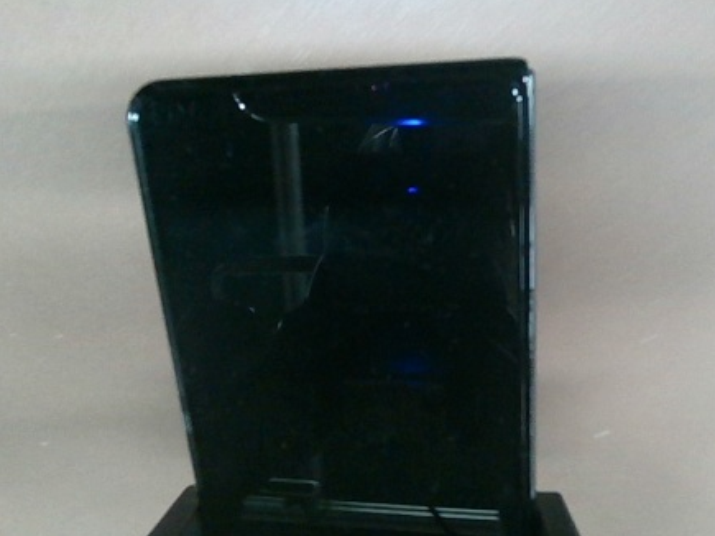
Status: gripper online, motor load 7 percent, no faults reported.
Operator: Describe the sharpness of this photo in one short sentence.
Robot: The photo is somewhat soft and grainy.
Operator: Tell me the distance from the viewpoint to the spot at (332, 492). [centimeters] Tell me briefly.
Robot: Approximately 13.1 centimeters.
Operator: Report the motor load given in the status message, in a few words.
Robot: 7 percent
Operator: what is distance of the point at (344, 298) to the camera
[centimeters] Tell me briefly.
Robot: 11.8 centimeters, roughly.
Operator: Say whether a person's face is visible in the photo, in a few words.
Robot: No, there's no face.
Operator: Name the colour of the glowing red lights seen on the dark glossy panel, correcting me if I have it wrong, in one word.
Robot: Blue
